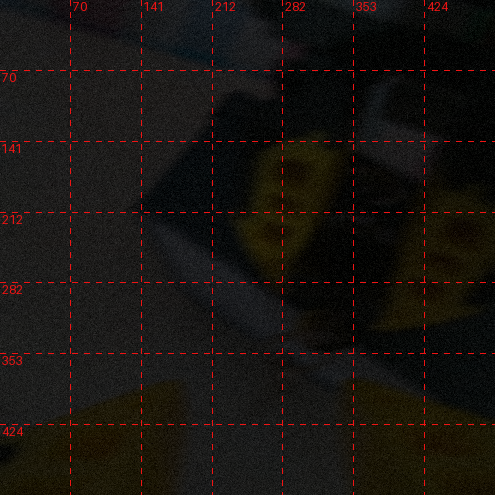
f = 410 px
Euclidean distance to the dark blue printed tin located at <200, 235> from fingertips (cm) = 8.5
